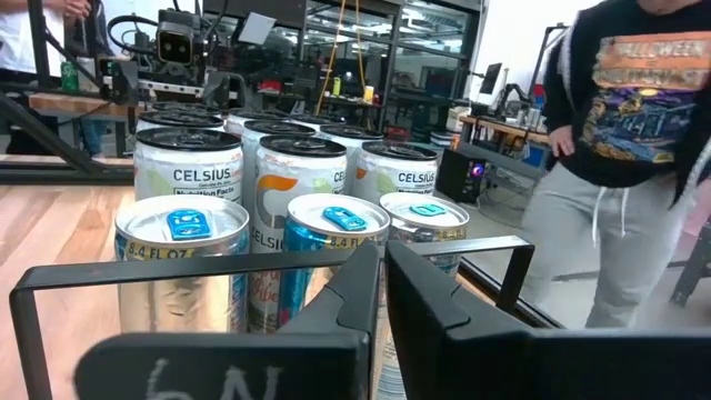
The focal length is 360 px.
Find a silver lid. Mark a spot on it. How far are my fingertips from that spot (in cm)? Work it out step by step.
Where the fingertips would meet: pixel (386, 260), depth: about 10.9 cm
Silver lid: pixel (307, 206), depth: about 18.9 cm
Ahead = object depth - fingertip depth = 18.9 - 10.9 = 8.0 cm
Right of the fingertips: about -3.4 cm
Down from the fingertips: about -1.5 cm
Total distance = sqrt(ahead^2 + right^2 + down^2) = sqrt(8.0^2 + (-3.4)^2 + (-1.5)^2) = 8.8 cm
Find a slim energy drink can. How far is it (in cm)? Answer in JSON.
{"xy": [300, 161], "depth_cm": 20.2}
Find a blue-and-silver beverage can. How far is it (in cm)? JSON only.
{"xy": [181, 226], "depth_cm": 15.4}
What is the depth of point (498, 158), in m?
3.405
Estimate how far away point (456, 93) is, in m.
4.501
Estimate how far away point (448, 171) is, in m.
3.683
